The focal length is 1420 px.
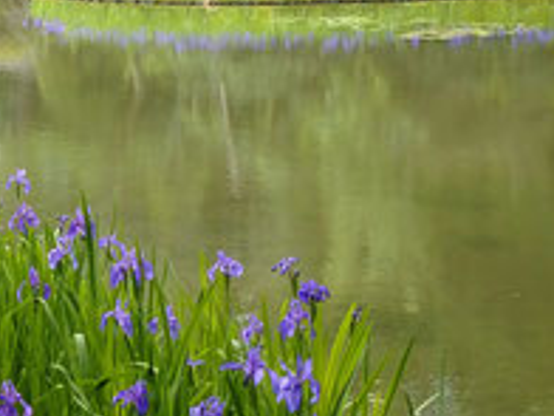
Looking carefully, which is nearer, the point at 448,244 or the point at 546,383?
the point at 546,383

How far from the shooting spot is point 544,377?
3.31m

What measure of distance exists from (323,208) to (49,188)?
42.1 inches

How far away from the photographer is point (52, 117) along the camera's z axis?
23.8 ft

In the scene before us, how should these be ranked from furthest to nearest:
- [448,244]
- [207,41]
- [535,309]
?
[207,41] → [448,244] → [535,309]

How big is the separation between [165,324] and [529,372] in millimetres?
1294

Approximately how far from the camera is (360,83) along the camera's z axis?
8.35 metres

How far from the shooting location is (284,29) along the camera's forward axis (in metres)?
11.6

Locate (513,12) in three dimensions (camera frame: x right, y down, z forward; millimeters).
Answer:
(1987, -1678, 12725)

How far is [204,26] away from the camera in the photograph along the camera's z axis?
1203 cm

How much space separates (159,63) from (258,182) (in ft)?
13.7

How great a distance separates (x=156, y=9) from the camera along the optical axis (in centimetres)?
1394

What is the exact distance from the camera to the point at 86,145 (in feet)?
20.9

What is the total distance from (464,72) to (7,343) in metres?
6.70

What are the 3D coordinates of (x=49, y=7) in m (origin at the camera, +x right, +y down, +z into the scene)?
(-2.40, -2.14, 14.93)

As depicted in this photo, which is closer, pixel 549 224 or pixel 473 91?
pixel 549 224

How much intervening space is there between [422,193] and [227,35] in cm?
614

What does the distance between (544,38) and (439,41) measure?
0.73m

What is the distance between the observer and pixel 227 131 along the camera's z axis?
6.78 meters

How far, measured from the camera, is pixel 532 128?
6759mm

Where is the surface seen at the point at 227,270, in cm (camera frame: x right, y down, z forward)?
(-9, 11, 244)

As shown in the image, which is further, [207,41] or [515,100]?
[207,41]

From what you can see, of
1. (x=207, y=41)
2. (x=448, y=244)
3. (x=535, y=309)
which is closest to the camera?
(x=535, y=309)
